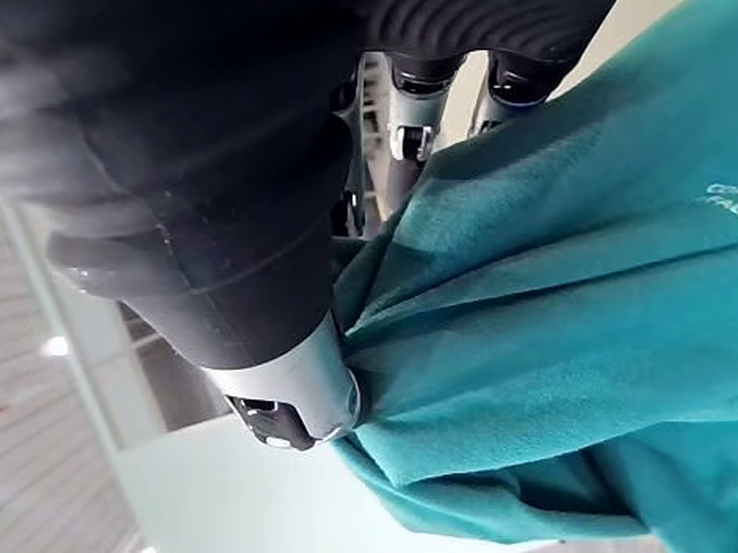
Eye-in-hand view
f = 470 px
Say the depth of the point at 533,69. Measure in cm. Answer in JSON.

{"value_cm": 10.4}

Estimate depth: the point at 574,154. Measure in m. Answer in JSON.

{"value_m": 0.089}

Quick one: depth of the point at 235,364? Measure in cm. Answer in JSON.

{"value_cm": 7.2}

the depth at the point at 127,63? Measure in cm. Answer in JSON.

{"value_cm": 4.1}

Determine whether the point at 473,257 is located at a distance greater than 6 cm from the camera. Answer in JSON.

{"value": true}

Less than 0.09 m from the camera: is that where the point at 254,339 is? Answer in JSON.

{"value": true}

